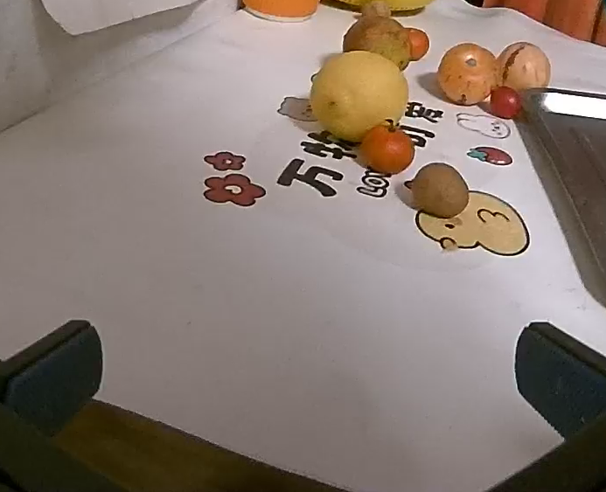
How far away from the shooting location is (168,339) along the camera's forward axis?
0.229 meters

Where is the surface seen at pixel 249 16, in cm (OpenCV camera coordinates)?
(-5.2, -22.2, 60.0)

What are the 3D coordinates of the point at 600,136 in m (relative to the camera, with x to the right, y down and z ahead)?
(0.231, -0.080, 0.461)

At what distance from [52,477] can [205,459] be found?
0.426 ft

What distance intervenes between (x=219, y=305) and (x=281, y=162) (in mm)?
127

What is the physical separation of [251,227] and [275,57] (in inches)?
9.90

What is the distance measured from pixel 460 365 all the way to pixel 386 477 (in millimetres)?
63

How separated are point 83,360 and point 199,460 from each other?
81 mm

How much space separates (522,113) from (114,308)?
0.353 metres

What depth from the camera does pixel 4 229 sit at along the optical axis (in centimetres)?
26.1

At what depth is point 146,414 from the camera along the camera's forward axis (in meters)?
0.199

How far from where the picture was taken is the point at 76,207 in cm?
28.7

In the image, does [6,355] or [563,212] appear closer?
[6,355]

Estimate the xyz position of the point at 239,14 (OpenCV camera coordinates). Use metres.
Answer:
(-0.062, -0.221, 0.594)

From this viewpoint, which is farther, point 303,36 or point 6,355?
point 303,36

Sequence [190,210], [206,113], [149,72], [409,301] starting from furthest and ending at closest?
[149,72]
[206,113]
[190,210]
[409,301]

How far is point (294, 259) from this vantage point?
0.926ft

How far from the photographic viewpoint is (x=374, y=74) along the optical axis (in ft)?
1.197

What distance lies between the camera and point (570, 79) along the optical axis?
588 mm

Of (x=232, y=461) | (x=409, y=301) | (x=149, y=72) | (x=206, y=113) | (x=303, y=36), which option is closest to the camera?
(x=232, y=461)

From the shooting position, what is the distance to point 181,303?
0.247 m

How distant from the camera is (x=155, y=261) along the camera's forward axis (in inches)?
10.46

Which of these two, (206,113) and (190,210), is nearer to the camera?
(190,210)
